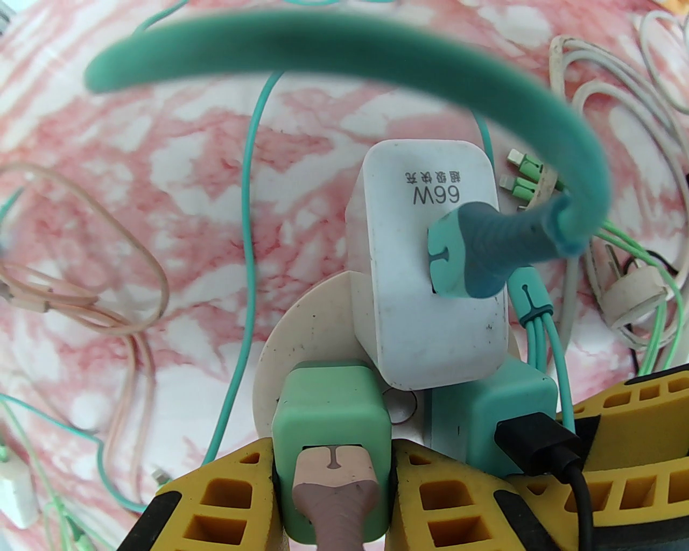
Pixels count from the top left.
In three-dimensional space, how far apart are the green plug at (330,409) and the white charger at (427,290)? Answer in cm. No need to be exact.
Looks like 3 cm.
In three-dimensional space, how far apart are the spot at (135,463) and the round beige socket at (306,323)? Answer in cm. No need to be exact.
Looks like 14 cm.
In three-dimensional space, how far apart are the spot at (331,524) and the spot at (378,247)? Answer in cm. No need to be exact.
Looks like 5 cm.
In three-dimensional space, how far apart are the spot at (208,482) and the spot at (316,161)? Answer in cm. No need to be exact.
Looks like 13 cm.
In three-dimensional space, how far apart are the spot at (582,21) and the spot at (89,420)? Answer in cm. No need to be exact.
Looks like 41 cm.
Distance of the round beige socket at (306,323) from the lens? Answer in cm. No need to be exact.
About 10 cm from the camera.
